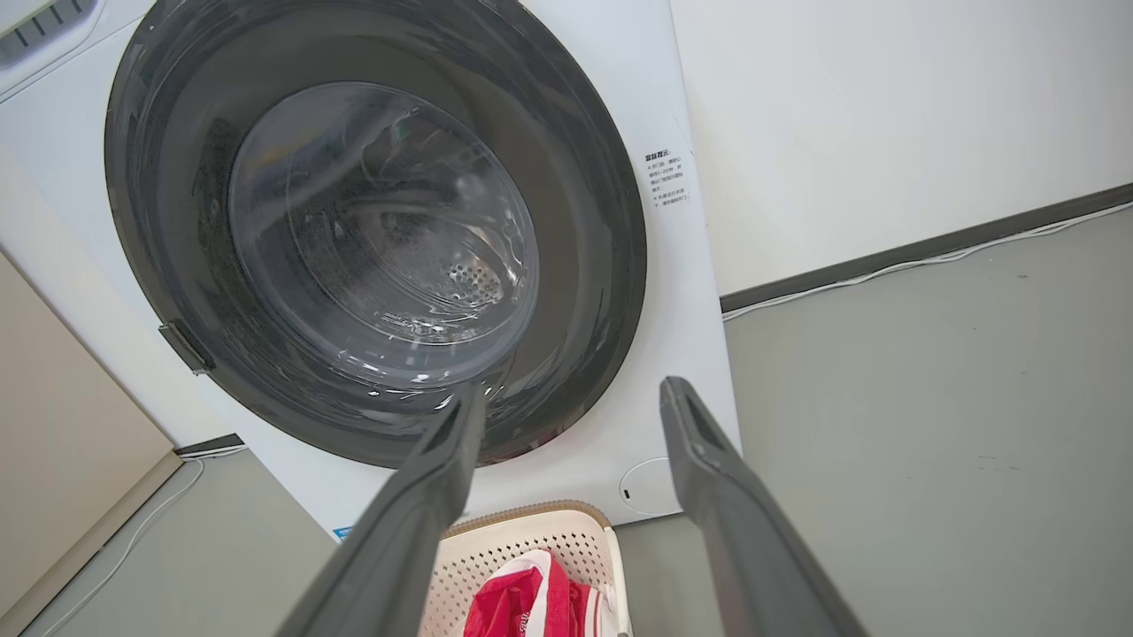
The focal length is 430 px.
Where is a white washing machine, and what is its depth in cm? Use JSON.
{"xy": [351, 197], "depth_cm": 43.5}
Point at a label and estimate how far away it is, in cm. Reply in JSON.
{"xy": [662, 162], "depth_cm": 39.1}
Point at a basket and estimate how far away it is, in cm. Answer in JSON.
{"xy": [564, 527], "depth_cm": 54.9}
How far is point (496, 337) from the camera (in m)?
0.486
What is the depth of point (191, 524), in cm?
105.9
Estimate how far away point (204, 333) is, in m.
0.444
